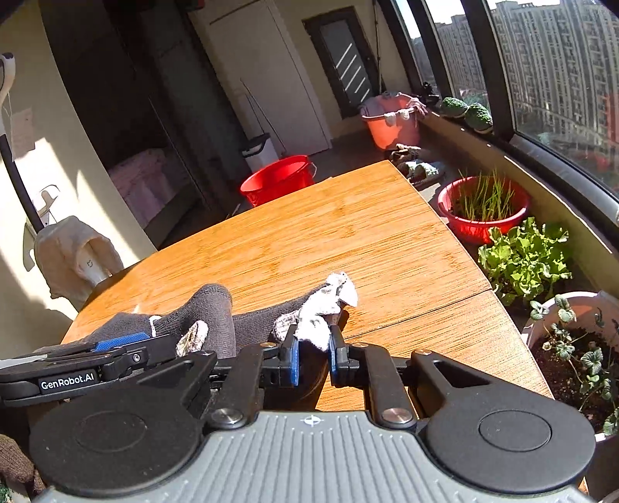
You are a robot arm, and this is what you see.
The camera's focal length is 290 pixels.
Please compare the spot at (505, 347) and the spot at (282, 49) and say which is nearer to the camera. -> The spot at (505, 347).
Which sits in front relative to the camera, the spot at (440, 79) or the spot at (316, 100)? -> The spot at (440, 79).
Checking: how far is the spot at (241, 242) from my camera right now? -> Roughly 13.9 in.
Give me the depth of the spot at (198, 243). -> Roughly 16.1 in.
